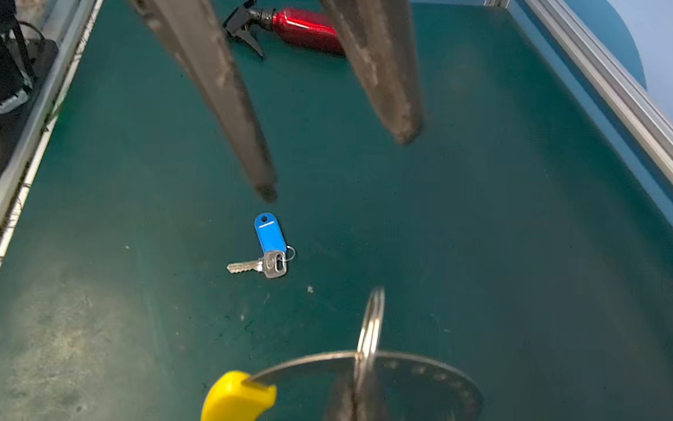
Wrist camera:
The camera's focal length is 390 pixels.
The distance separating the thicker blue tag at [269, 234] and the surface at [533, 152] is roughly 0.362 meters.
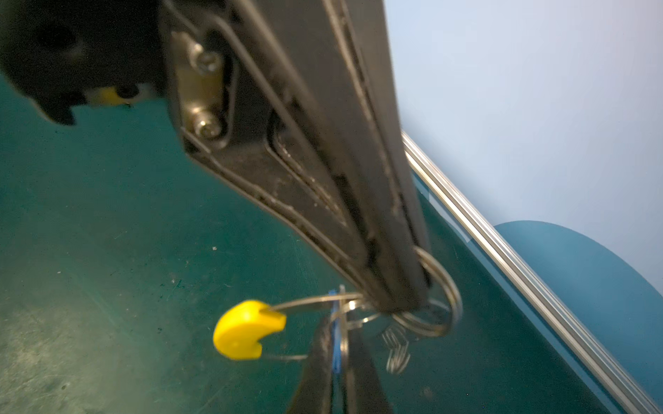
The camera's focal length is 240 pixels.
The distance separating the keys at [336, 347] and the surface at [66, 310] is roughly 0.373 meters.
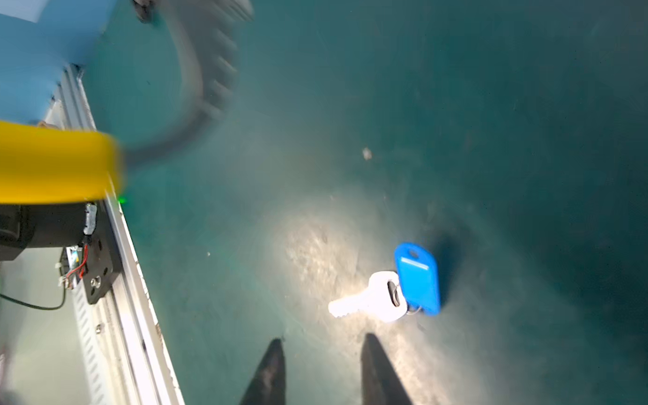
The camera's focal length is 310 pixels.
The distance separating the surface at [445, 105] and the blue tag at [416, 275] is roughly 0.095 meters.
